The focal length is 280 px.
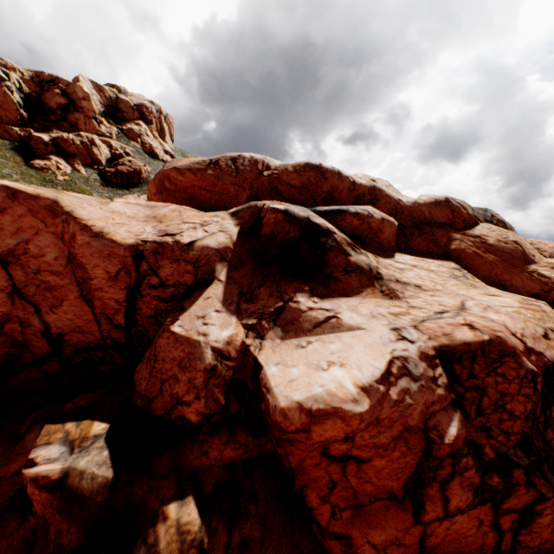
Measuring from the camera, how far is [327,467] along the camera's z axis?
9805 millimetres

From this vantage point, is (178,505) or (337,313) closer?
(178,505)

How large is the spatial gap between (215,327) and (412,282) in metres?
11.6

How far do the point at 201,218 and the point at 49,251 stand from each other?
338 inches

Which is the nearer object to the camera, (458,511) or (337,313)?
(458,511)

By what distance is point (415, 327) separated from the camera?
42.2 ft

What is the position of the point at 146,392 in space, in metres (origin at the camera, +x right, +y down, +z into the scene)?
(-5.72, 5.07, 12.16)

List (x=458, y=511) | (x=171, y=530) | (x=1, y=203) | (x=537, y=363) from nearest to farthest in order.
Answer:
(x=171, y=530) → (x=458, y=511) → (x=537, y=363) → (x=1, y=203)

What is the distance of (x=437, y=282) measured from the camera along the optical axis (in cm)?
1712

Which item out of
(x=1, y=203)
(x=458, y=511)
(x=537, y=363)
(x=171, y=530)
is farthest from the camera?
(x=1, y=203)

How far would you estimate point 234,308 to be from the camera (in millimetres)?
13977

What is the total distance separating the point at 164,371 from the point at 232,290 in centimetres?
511

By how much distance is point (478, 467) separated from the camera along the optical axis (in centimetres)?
967

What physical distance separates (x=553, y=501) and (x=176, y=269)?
1815cm

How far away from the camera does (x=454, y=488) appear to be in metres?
9.57

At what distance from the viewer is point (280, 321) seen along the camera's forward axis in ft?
46.1

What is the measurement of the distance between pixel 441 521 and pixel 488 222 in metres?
26.4

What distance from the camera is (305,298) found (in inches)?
593

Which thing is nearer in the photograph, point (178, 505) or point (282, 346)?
point (178, 505)

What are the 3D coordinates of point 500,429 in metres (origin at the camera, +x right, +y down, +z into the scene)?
(8.13, 5.55, 10.06)

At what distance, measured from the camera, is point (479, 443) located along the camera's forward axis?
9945 millimetres

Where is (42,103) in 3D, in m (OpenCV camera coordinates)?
(-47.76, -35.40, 56.50)

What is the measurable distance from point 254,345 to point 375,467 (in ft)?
21.0
